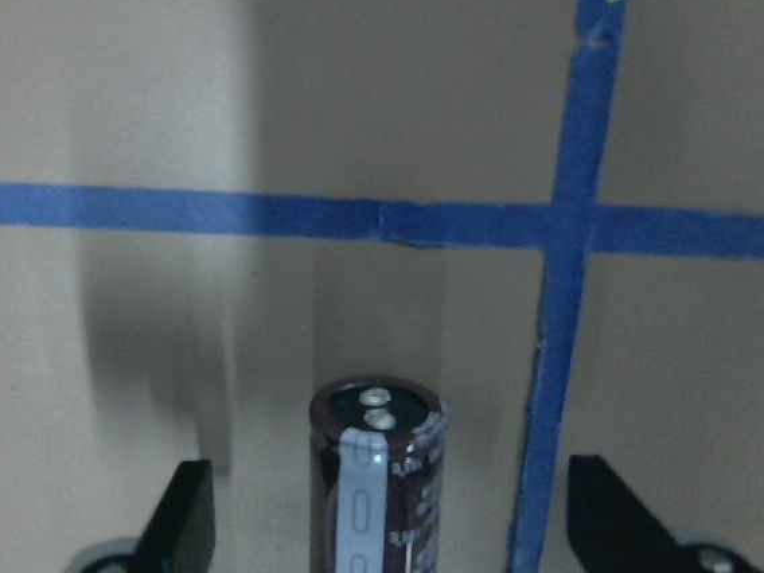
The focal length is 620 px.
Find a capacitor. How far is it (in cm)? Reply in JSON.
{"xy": [377, 435], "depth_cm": 12.5}
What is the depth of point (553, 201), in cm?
13.8
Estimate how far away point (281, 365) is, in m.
0.150
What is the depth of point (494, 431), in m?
0.154
